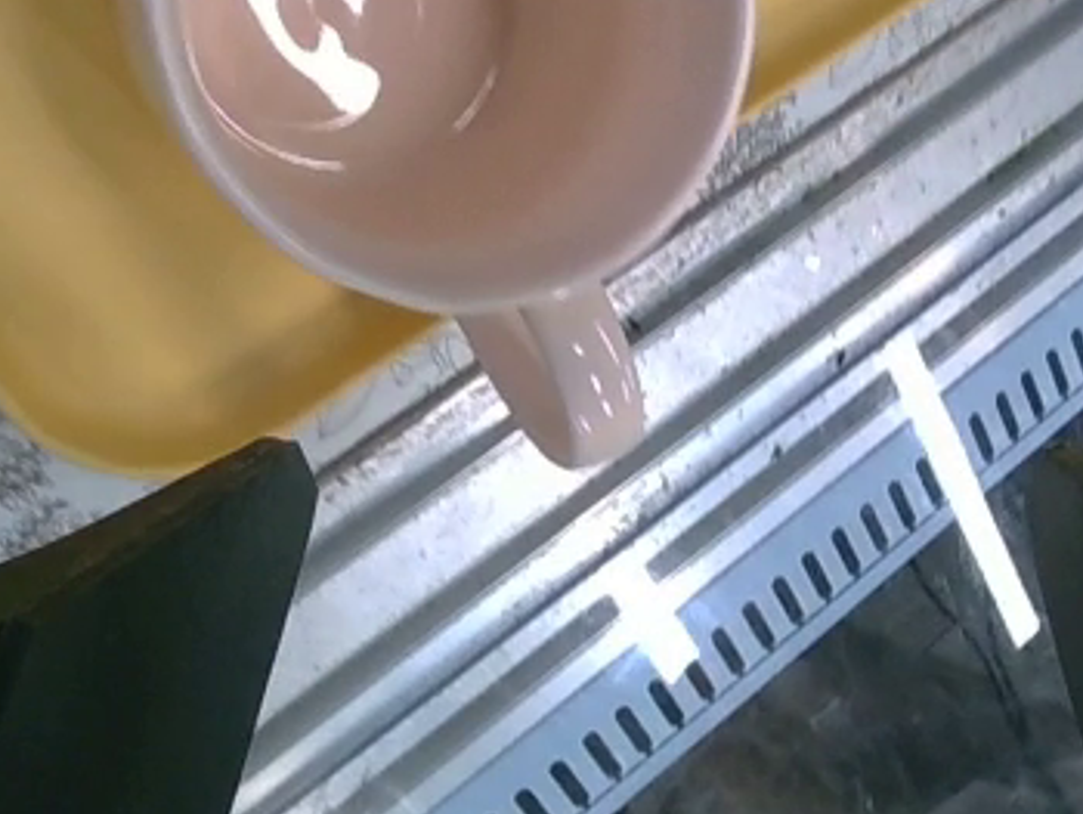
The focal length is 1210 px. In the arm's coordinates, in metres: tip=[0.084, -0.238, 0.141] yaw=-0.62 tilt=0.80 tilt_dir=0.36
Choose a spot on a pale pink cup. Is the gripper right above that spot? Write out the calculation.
Pale pink cup: pixel (505, 230)
Where the gripper would land: (460, 334)
Gap right in the image ≈ 0.006 m
Gap up in the image ≈ 0.019 m
Image right, in the arm's axes = (cos(yaw), sin(yaw)) = (cos(-0.62), sin(-0.62)) = (0.814, -0.581)
Image up, in the arm's axes = (-sin(yaw), cos(yaw)) = (0.581, 0.814)
Move = gap right × image right + gap up × image up = 0.006 × (0.814, -0.581) + 0.019 × (0.581, 0.814) = (0.016, 0.012) m
Goal = tip + move = (0.084, -0.238) + (0.016, 0.012) = (0.100, -0.226) m
Length of the move = √(0.016² + 0.012²) = 0.02000 m
Lined up (within 0.02 m)? 0.02000 ≥ 0.02, so no
